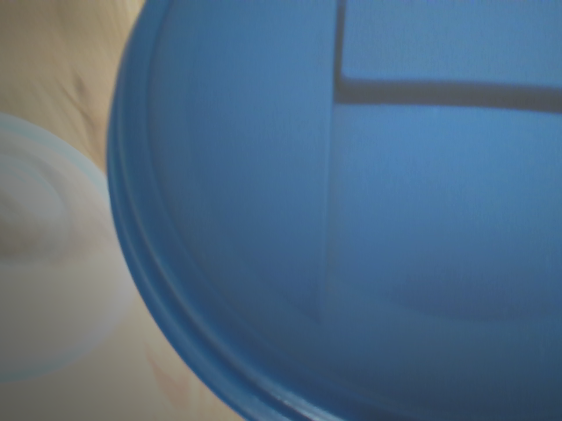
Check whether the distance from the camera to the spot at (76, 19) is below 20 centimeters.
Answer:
no
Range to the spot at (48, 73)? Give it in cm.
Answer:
around 34.3 centimeters
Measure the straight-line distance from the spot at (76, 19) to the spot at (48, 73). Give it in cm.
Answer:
around 3.9 centimeters
